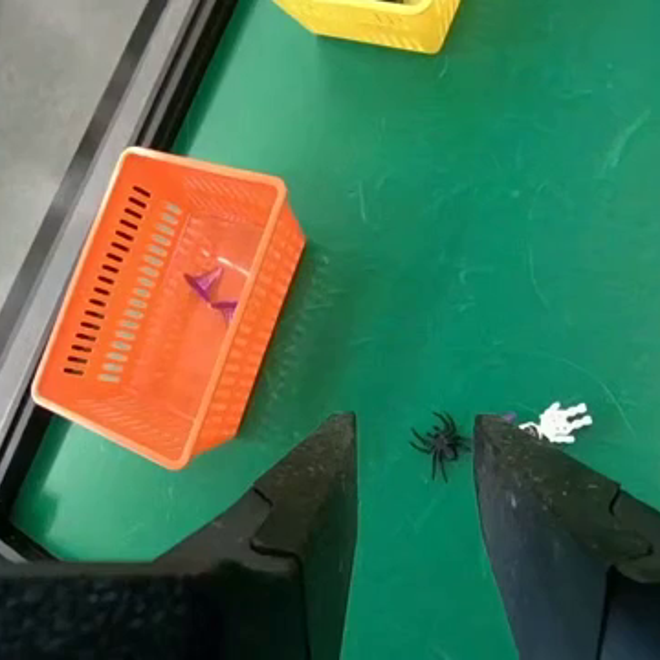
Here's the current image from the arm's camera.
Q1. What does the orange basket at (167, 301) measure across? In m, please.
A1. 0.115m

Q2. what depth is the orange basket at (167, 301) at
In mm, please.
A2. 370mm

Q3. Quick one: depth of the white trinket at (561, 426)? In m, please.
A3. 0.275m

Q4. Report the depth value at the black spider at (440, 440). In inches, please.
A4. 11.8in

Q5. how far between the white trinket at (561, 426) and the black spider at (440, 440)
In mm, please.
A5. 59mm

